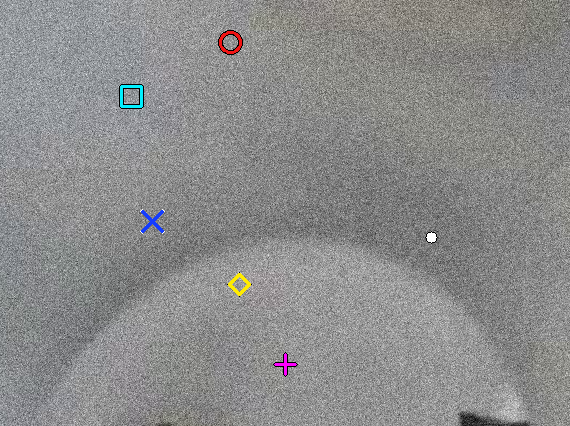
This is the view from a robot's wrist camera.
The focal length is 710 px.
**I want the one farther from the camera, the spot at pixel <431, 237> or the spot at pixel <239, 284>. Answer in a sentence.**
The spot at pixel <431, 237> is farther.

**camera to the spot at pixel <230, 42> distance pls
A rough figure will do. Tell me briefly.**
Somewhere near 42 centimetres.

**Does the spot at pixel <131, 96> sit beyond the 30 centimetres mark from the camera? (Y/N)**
Y

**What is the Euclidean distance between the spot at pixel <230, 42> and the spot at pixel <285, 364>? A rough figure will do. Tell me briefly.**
Approximately 19 centimetres.

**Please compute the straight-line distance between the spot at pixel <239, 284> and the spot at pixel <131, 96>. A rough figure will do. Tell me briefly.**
12 centimetres or so.

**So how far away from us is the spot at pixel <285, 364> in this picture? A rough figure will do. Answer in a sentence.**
The depth is 40 centimetres.

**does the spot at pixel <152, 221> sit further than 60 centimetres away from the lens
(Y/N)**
N

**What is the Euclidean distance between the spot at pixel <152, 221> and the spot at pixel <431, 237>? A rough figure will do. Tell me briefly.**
Just about 18 centimetres.

